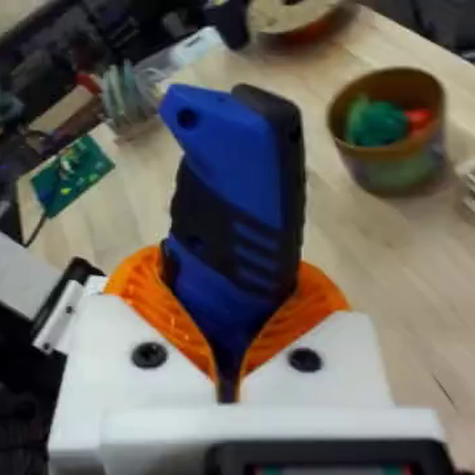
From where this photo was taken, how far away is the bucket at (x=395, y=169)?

57.7 centimetres, roughly.

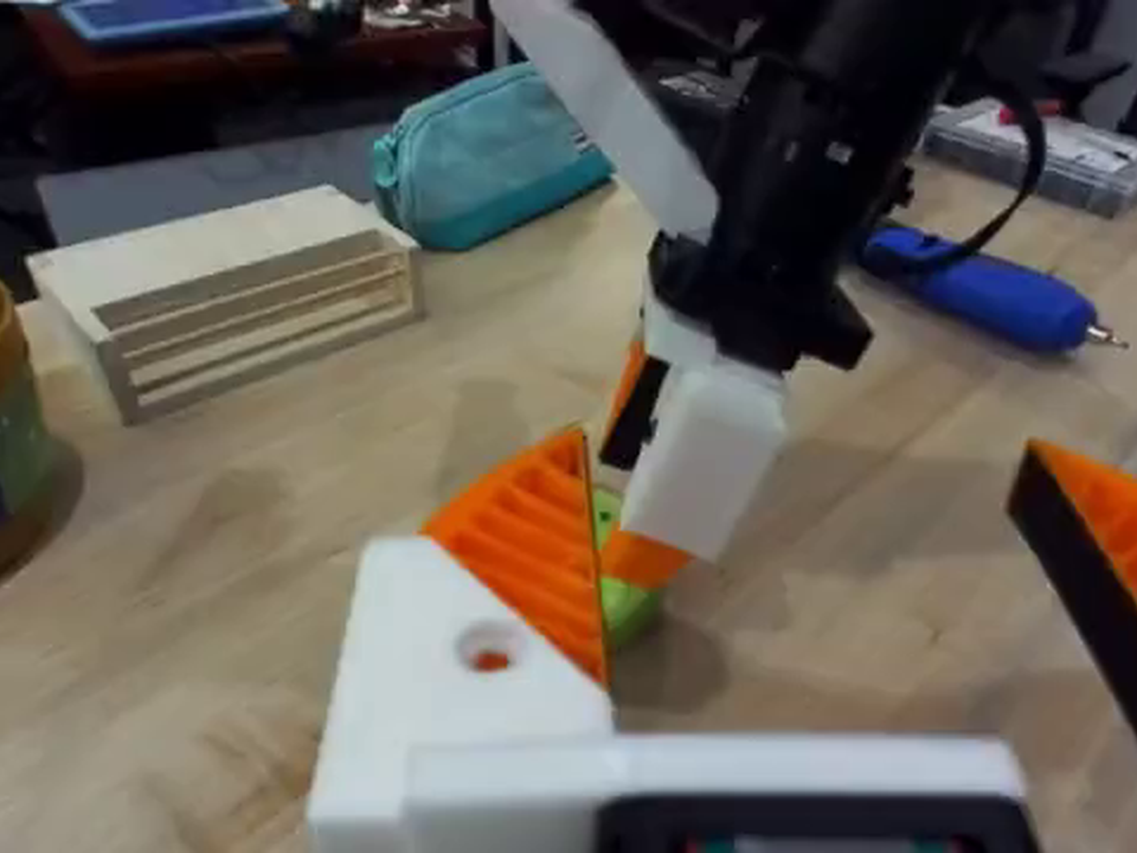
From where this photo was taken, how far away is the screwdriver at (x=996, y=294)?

55.2 centimetres, roughly.

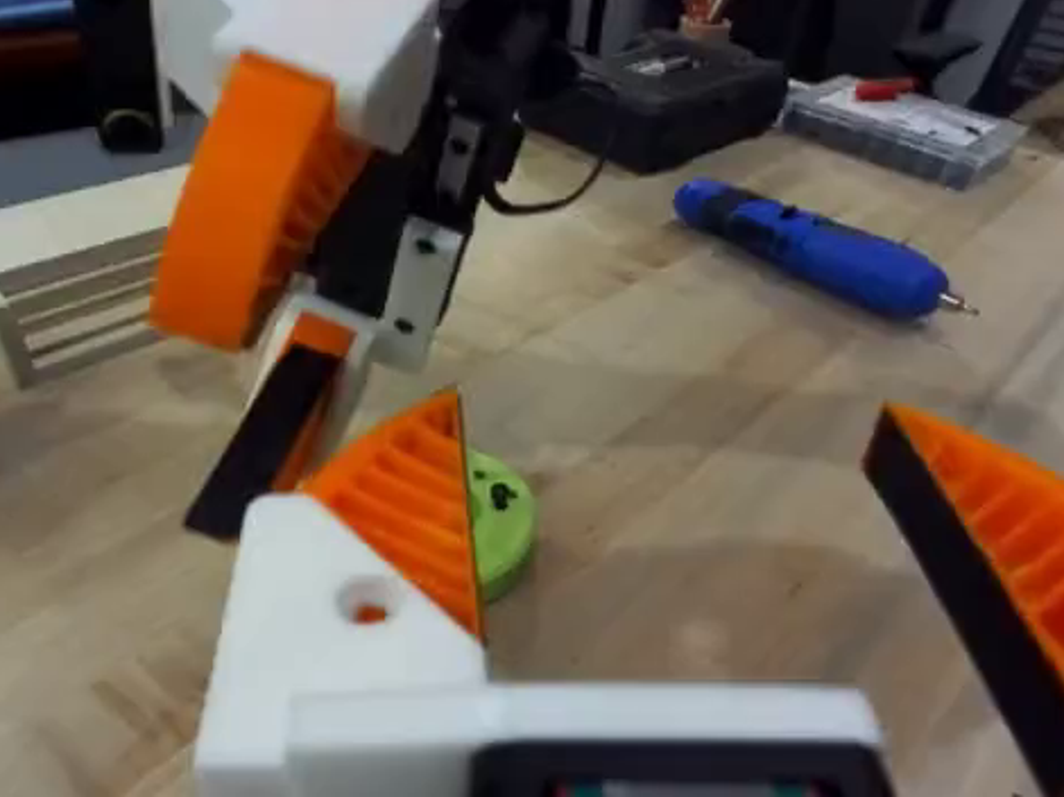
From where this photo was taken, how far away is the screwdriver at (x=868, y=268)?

54.6 centimetres, roughly.

